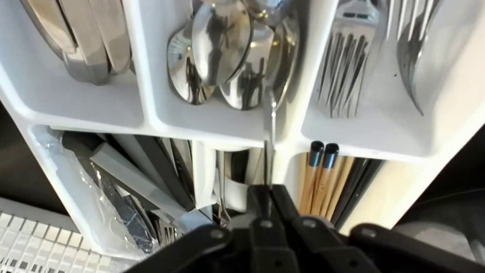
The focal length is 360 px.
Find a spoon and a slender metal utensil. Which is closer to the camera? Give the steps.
Spoon: at (221, 26), depth ≈ 19.2 cm
Slender metal utensil: at (240, 90), depth ≈ 21.9 cm
Comparison: 19.2 < 21.9
Closer: spoon
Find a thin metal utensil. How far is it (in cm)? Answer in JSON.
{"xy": [356, 21], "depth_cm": 19.3}
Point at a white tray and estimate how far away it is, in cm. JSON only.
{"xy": [5, 262], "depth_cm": 39.5}
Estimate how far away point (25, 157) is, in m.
0.360
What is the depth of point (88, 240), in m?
0.392
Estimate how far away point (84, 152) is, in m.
0.276
